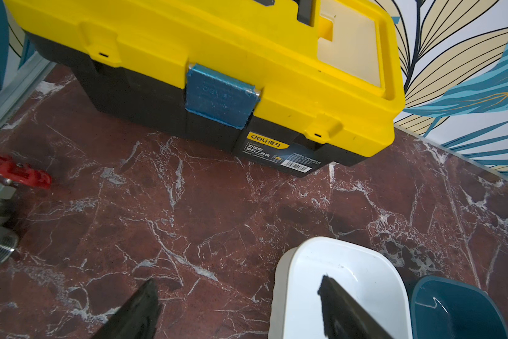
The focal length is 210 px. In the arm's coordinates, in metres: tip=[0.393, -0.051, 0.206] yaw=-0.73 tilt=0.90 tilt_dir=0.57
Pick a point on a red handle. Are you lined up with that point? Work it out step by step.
Red handle: pixel (2, 165)
Where the gripper would land if lowered vertically: (192, 270)
Gap right in the image ≈ -0.189 m
Gap up in the image ≈ 0.090 m
Image right, in the arm's axes = (cos(yaw), sin(yaw)) = (cos(-0.73), sin(-0.73)) = (0.745, -0.667)
Image up, in the arm's axes = (-sin(yaw), cos(yaw)) = (0.667, 0.745)
Move = gap right × image right + gap up × image up = -0.189 × (0.745, -0.667) + 0.090 × (0.667, 0.745) = (-0.081, 0.193) m
New position = tip + move = (0.393, -0.051) + (-0.081, 0.193) = (0.312, 0.142) m
Distance to move = √((-0.081)² + 0.193²) = 0.209 m
Lined up (within 0.02 m)? 0.209 ≥ 0.02, so no
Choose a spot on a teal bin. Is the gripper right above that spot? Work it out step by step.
Teal bin: pixel (459, 324)
Where the gripper would land if lowered vertically: (192, 270)
Gap right in the image ≈ 0.413 m
Gap up in the image ≈ -0.078 m
Image right, in the arm's axes = (cos(yaw), sin(yaw)) = (cos(-0.73), sin(-0.73)) = (0.745, -0.667)
Image up, in the arm's axes = (-sin(yaw), cos(yaw)) = (0.667, 0.745)
Move = gap right × image right + gap up × image up = 0.413 × (0.745, -0.667) + (-0.078) × (0.667, 0.745) = (0.256, -0.334) m
New position = tip + move = (0.393, -0.051) + (0.256, -0.334) = (0.649, -0.385) m
Distance to move = √(0.256² + (-0.334)²) = 0.421 m
Lined up (within 0.02 m)? 0.421 ≥ 0.02, so no
